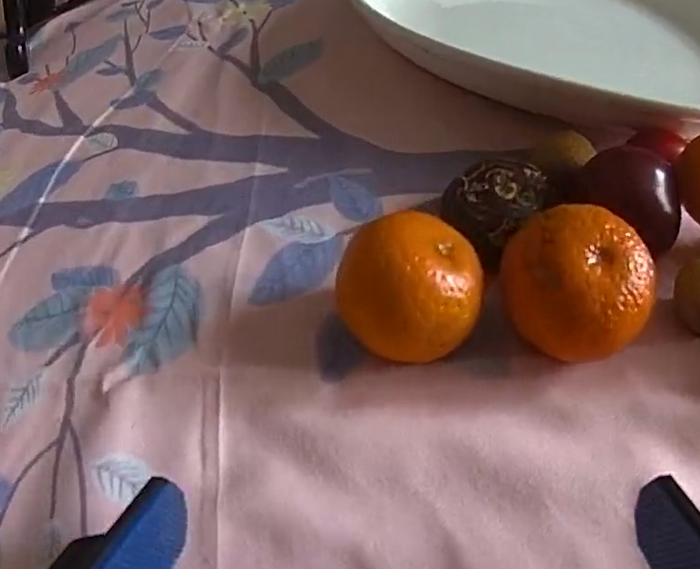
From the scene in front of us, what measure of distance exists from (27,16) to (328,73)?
292 mm

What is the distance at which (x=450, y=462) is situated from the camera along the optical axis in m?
0.138

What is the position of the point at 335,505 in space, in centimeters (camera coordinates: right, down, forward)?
(-0.4, 5.5, 13.2)

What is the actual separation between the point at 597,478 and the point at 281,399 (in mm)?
89

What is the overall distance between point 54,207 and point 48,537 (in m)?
0.148

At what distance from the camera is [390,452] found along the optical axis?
141 millimetres

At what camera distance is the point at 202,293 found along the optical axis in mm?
180

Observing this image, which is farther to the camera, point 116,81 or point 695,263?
point 116,81

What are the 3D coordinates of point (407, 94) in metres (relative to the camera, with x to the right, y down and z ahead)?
(0.025, -0.088, 0.248)

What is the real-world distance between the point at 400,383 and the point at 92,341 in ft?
0.336

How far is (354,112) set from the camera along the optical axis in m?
0.241

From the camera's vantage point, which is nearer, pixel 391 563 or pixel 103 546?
pixel 103 546

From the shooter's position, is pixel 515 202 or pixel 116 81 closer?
pixel 515 202

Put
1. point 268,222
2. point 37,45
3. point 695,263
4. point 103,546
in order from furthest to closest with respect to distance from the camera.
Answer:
1. point 37,45
2. point 268,222
3. point 695,263
4. point 103,546

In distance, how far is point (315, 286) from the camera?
0.179m

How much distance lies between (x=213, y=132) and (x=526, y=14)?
202mm

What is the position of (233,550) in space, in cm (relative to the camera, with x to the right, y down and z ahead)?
(-3.0, 6.5, 12.6)

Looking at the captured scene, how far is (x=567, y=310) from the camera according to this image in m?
0.137

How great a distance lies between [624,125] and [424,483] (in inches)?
6.06

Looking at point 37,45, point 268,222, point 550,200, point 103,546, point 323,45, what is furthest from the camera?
point 37,45

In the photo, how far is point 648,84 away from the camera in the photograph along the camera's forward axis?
24.6cm

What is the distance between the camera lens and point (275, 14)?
0.317 m

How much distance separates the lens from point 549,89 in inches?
7.32
